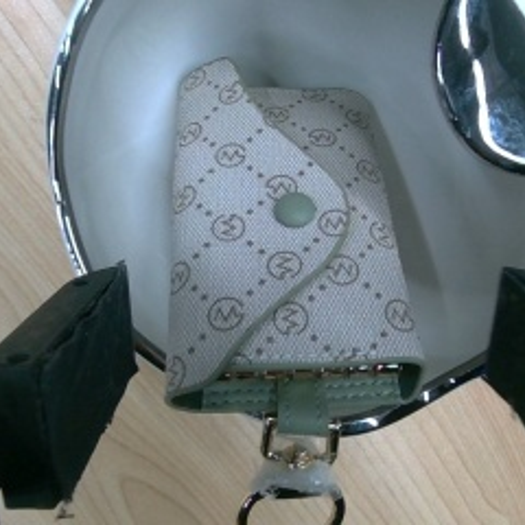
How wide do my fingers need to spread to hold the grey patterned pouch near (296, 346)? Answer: Approx. 5.8cm
